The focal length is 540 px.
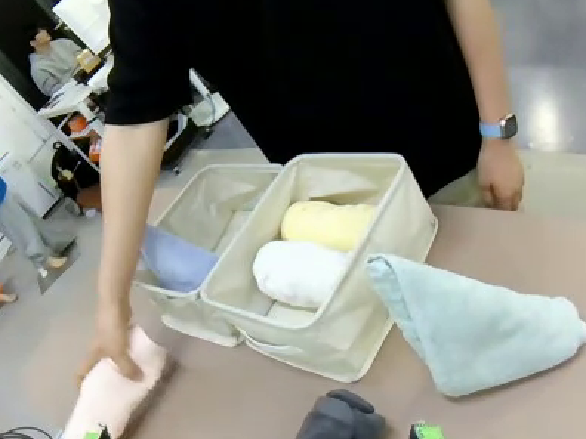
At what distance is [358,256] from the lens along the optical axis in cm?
62.9

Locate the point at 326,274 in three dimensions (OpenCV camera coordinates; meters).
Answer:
(0.045, 0.072, 0.715)

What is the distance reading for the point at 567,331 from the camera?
0.54 metres

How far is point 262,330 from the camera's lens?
0.66 meters

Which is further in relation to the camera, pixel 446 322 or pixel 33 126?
pixel 33 126

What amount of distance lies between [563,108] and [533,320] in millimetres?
1873

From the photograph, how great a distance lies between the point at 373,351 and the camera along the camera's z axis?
2.209 feet

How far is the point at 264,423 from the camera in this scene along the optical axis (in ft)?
2.27

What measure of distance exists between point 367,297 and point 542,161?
1588 millimetres

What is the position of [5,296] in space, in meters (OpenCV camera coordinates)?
(-2.081, 0.517, 3.495)

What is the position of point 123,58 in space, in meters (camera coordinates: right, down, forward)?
(-0.242, -0.239, 0.737)

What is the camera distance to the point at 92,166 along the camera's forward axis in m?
3.76

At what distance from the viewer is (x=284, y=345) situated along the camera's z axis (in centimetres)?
65.9

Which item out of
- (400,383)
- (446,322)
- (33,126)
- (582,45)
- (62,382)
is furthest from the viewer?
(33,126)

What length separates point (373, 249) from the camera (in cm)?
65.0

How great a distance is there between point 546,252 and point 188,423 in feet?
1.86

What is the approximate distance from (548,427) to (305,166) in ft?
1.67

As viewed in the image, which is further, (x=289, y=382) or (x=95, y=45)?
(x=95, y=45)

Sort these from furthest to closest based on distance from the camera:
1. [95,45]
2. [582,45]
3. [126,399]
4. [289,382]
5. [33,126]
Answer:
[33,126]
[95,45]
[582,45]
[126,399]
[289,382]

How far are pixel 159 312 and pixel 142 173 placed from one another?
0.32 metres

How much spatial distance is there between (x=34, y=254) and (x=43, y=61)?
58.04 inches

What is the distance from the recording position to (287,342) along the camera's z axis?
0.64m

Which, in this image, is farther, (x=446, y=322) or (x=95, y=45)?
(x=95, y=45)
